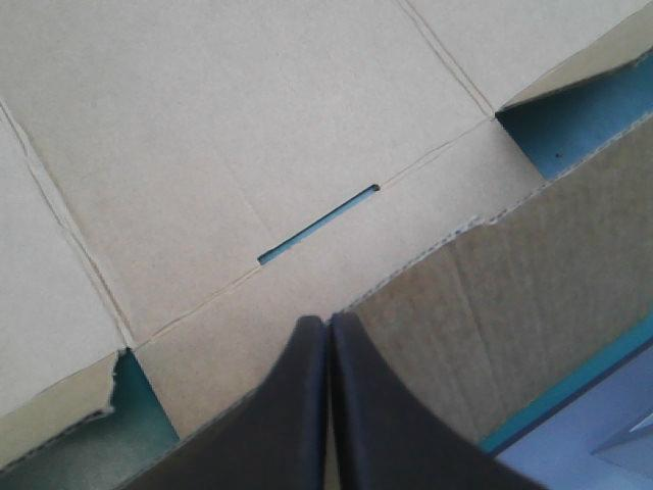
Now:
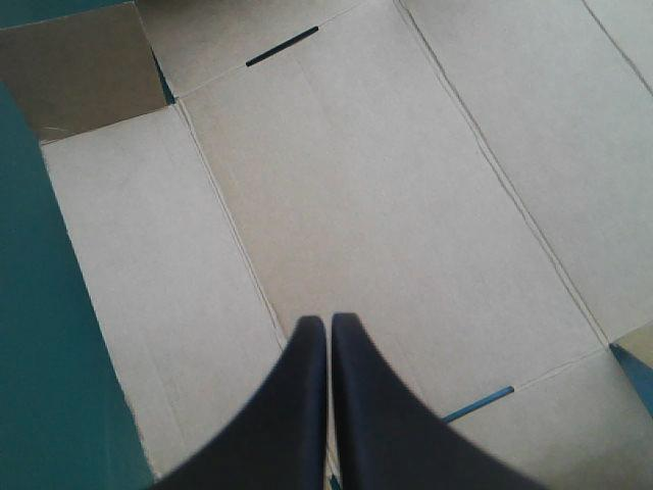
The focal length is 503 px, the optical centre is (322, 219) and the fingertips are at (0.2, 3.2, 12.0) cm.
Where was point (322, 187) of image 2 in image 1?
out of view
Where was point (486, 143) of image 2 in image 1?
out of view
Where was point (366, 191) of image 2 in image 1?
out of view
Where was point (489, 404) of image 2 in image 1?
[349, 210]
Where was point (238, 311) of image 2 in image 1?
out of view
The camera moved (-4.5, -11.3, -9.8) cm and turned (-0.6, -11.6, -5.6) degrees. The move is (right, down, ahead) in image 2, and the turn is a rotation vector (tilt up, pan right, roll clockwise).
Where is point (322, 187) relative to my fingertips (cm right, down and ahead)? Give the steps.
Match in image 1: out of view, so can't triangulate
Depth by eye ≈ 35.3 cm
Right of the camera = (x − centre x) × depth / focal length = (322 − 322) × 35.3 / 503 = 0.0 cm
Down from the camera = (y − centre y) × depth / focal length = (187 − 219) × 35.3 / 503 = -2.2 cm
Offset = (right, down, depth) − fingertips = (0.0, -2.2, 35.3) − (0.2, 3.2, 12.0) = (-0.2, -5.4, 23.3) cm
Between the fingers? no
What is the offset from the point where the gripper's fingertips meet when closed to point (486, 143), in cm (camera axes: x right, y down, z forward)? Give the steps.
Match in image 1: out of view, so can't triangulate
Depth by eye ≈ 34.0 cm
Right of the camera = (x − centre x) × depth / focal length = (486 − 322) × 34.0 / 503 = 11.1 cm
Down from the camera = (y − centre y) × depth / focal length = (143 − 219) × 34.0 / 503 = -5.1 cm
Offset = (right, down, depth) − fingertips = (11.1, -5.1, 34.0) − (0.2, 3.2, 12.0) = (10.9, -8.3, 22.0) cm
Between the fingers? no
